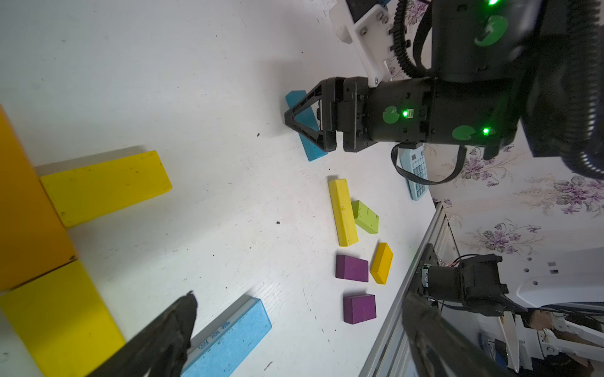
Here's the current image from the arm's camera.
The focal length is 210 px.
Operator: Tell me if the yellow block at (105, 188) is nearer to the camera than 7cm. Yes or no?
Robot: No.
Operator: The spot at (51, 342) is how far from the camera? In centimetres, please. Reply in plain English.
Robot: Looking through the camera, the spot at (51, 342) is about 11cm away.
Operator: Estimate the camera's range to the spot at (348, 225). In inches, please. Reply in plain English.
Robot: Relative to the camera, the spot at (348, 225) sits at a depth of 12in.
